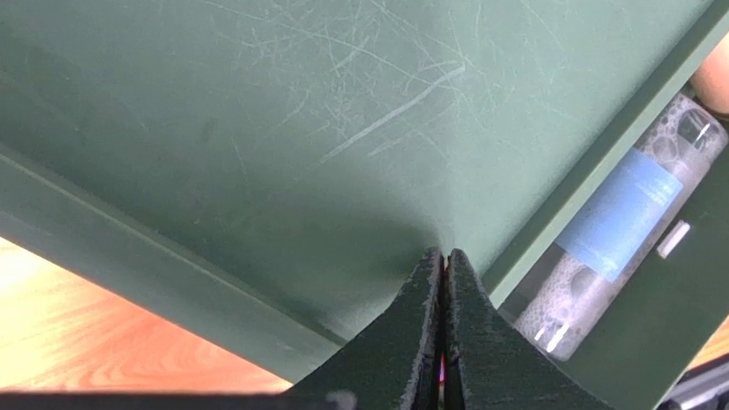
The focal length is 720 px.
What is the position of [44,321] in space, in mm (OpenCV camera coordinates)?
(-147, 54, 355)

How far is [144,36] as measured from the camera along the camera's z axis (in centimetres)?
10.7

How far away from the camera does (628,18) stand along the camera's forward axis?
14.6cm

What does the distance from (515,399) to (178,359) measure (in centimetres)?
34.0

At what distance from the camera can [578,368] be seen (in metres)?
0.248

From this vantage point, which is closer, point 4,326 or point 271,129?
point 271,129

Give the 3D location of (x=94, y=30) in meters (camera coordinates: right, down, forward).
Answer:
(-0.038, -0.025, 0.105)

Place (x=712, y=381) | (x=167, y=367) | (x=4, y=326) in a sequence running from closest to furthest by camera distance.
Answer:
(x=4, y=326) < (x=167, y=367) < (x=712, y=381)

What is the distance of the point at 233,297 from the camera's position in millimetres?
129

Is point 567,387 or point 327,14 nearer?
point 567,387

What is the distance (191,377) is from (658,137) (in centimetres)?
28.2

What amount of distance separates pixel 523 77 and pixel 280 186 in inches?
2.08

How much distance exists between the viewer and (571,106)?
0.490ft

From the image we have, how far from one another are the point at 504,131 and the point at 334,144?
38mm

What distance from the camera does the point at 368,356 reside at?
0.093 metres

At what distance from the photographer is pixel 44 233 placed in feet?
0.356

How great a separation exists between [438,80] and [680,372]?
6.02 inches

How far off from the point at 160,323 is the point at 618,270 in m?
0.242

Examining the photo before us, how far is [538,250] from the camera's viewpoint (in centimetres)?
15.9

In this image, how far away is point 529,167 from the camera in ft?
0.498

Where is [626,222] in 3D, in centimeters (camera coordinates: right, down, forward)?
(8.3, 0.5, 22.2)

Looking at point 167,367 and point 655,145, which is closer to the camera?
point 655,145

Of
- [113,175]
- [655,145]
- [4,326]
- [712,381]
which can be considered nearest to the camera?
[113,175]
